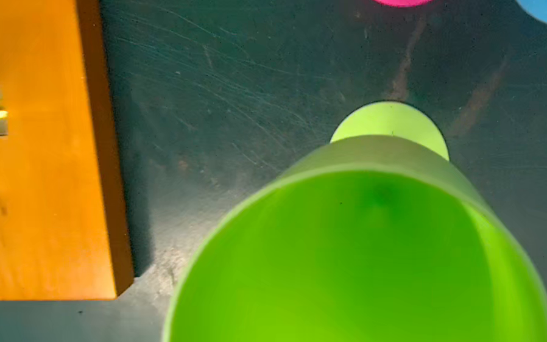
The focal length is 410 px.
the surface at column 188, row 328 camera distance (centimeters):
11.3
the surface at column 92, row 115 camera distance (centimeters):
26.6
the surface at column 251, row 113 camera distance (centimeters):
25.7
the surface at column 139, row 152 camera distance (centimeters):
28.4
the surface at column 453, row 163 camera distance (centimeters):
22.9
the surface at column 266, row 110 camera distance (centimeters):
25.4
distance camera to the surface at column 378, row 133 (centimeters):
23.7
